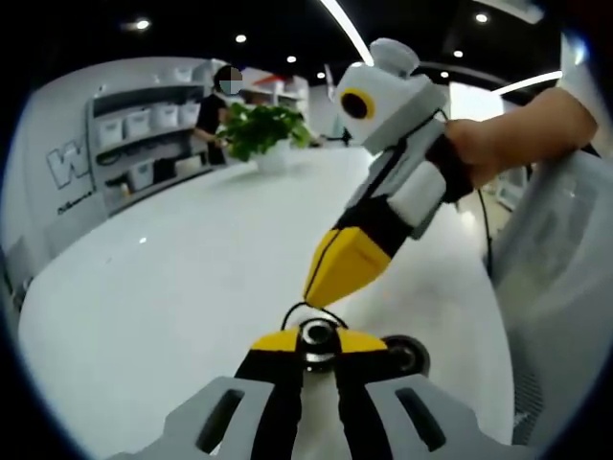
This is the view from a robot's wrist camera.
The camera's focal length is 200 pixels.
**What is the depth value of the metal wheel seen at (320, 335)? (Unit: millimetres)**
approximately 121mm

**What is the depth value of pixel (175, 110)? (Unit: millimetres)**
approximately 1447mm

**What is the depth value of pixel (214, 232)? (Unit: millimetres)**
approximately 319mm

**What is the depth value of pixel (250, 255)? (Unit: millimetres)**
approximately 247mm

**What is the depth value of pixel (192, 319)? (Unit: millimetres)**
approximately 154mm

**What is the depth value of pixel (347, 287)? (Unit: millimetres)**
approximately 102mm

